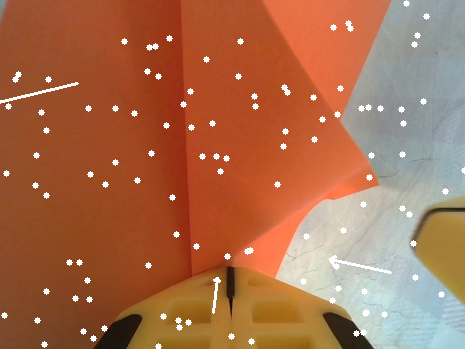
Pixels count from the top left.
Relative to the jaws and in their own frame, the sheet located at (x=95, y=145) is 0.029 m to the left, 0.052 m up and 0.011 m back.
